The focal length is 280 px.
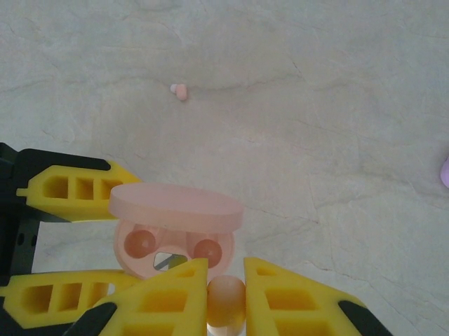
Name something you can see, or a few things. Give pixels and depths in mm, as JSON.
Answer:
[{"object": "pale pink earbud", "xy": [226, 303], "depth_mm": 83}, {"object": "open case", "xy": [174, 245], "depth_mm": 133}]

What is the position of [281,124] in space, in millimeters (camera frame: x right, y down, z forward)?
(76, -57, 348)

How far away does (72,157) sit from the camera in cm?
13.1

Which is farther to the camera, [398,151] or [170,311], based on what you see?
[398,151]

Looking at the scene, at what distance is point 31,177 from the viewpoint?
0.121m

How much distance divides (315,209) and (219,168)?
0.126 metres

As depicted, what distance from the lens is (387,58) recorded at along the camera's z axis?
0.339 metres

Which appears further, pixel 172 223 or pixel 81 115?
pixel 81 115

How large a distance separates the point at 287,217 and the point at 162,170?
0.168 metres

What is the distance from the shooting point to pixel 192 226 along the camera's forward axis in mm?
108

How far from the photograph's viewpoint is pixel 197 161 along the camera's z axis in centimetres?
35.8

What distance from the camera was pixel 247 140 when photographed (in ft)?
1.154

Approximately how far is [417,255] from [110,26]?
50.4 centimetres

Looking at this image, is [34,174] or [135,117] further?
[135,117]

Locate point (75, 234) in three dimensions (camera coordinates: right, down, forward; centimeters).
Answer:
(-19.6, 8.8, 36.9)

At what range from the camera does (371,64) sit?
13.43 inches

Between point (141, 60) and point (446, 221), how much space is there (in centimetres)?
43.2

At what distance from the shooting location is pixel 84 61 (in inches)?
16.02
